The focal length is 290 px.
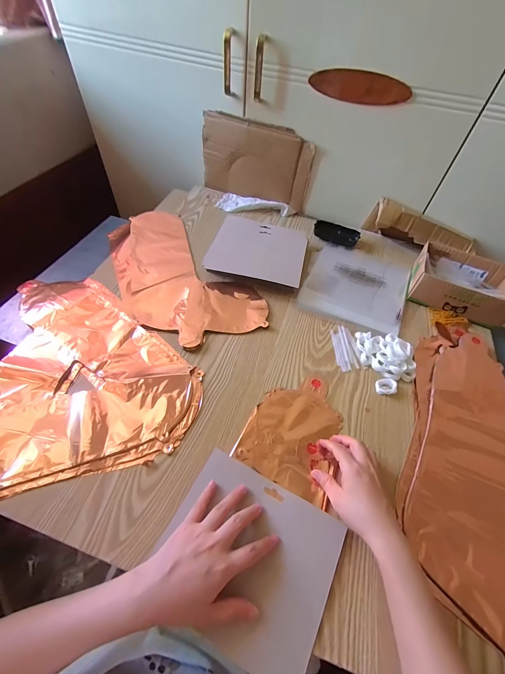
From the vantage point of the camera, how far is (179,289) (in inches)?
22.92

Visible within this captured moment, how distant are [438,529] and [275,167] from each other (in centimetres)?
78.1

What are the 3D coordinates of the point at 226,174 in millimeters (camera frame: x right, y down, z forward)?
(-72, -442, 797)

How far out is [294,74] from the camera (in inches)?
23.47

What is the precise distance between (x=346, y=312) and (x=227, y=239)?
30.2 cm

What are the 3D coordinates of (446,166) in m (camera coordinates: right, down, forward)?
(0.420, -0.368, 0.632)

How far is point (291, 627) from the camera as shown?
1.022ft

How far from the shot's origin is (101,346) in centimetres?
48.6

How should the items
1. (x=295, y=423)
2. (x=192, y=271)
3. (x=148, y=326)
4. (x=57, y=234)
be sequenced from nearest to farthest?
(x=295, y=423) → (x=148, y=326) → (x=192, y=271) → (x=57, y=234)

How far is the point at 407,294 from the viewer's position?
62.0 cm

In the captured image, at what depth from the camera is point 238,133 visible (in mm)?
710

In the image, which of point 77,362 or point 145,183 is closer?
point 77,362

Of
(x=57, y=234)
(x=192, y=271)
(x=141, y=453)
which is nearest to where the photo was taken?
(x=141, y=453)

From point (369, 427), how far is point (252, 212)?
595 millimetres

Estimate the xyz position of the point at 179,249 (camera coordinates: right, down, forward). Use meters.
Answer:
(-0.167, -0.199, 0.663)

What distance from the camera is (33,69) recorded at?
0.835 metres

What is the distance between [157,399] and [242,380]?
0.446 feet

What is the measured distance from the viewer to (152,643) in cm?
37.6

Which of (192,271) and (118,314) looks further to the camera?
(192,271)

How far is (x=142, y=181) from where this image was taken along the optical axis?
1.077 metres

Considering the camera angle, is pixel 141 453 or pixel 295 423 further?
pixel 295 423

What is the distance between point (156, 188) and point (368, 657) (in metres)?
1.324

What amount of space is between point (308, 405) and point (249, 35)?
28.16 inches
